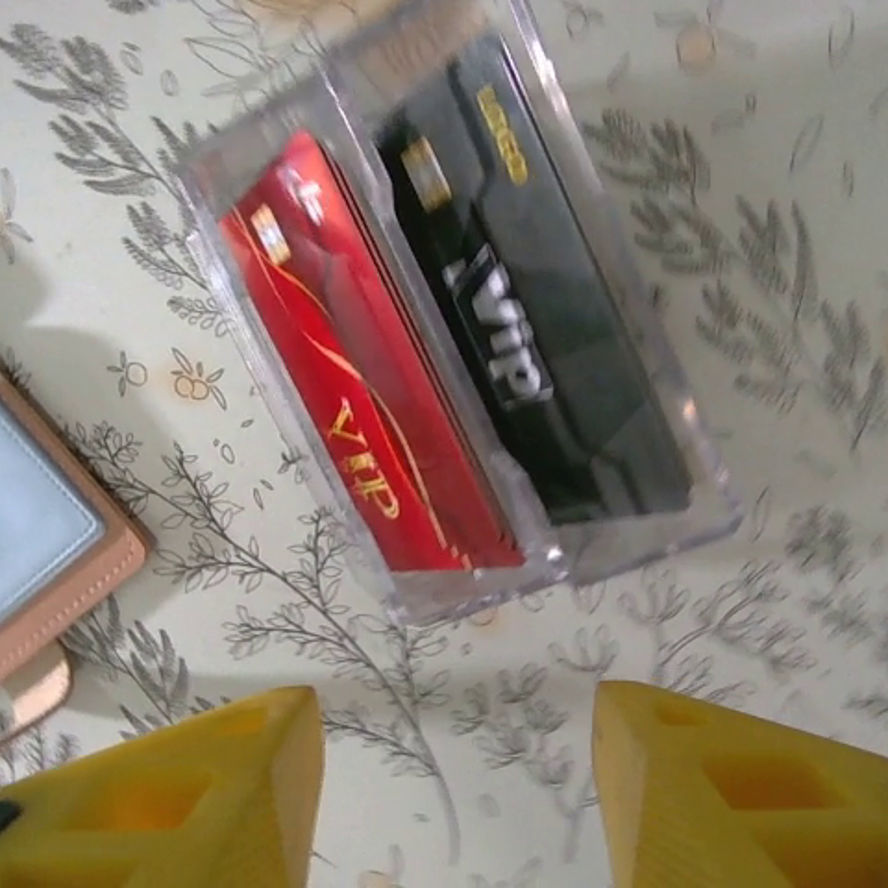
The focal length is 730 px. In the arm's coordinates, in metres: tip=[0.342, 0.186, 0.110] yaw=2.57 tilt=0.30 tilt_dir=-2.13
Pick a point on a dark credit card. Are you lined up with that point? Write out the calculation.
Dark credit card: at (483, 211)
Spot straight below the gripper: (454, 569)
Error right in the picture ≈ 0.007 m
Error up in the picture ≈ 0.071 m
Picture right, in the arm's axes = (cos(yaw), sin(yaw)) = (cos(2.57), sin(2.57)) = (-0.841, 0.541)
Picture up, in the arm's axes = (-sin(yaw), cos(yaw)) = (-0.541, -0.841)
Move = error right × picture right + error up × picture up = 0.007 × (-0.841, 0.541) + 0.071 × (-0.541, -0.841) = (-0.044, -0.056) m
New position = tip + move = (0.342, 0.186) + (-0.044, -0.056) = (0.298, 0.130) m
Length of the move = √((-0.044)² + (-0.056)²) = 0.071 m
Lined up (within 0.02 m)? 0.071 ≥ 0.02, so no
